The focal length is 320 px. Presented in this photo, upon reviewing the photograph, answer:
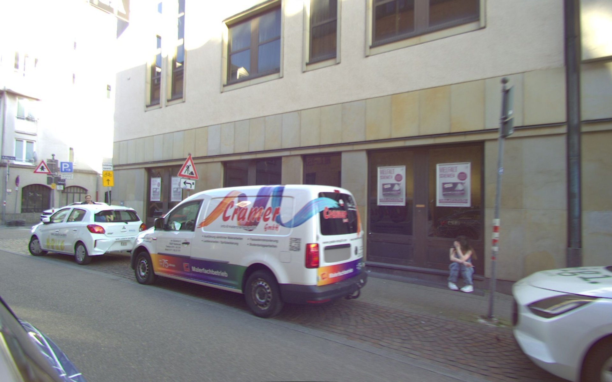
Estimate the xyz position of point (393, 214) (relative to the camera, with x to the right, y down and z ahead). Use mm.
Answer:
(2071, 543, 7131)

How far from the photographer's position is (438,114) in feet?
21.3

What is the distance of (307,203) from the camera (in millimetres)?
4087

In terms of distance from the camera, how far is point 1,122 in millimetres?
19494

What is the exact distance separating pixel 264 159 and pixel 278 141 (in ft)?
2.49

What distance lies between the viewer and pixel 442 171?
6549 mm

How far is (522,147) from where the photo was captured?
5.73m

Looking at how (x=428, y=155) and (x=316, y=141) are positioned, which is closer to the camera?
(x=428, y=155)

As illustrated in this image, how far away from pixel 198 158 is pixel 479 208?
8215 millimetres

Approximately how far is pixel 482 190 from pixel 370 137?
2516 mm

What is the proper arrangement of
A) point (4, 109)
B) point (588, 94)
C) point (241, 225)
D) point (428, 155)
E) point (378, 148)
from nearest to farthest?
1. point (241, 225)
2. point (588, 94)
3. point (428, 155)
4. point (378, 148)
5. point (4, 109)

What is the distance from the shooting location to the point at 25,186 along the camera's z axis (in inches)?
798

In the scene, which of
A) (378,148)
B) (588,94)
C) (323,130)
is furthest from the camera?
(323,130)

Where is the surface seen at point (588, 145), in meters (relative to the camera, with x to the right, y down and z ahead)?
(4.73, -0.71, 5.23)

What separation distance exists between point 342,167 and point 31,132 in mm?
22729

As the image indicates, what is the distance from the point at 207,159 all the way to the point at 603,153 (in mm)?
9439

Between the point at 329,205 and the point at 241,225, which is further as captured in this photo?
the point at 241,225

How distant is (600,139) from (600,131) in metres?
0.12

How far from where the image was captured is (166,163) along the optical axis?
11.5 m

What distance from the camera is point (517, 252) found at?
571 centimetres

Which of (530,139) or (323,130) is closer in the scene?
(530,139)

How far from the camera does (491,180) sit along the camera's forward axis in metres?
5.95

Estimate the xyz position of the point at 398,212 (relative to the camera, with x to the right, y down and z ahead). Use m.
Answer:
(2.16, 0.49, 7.02)
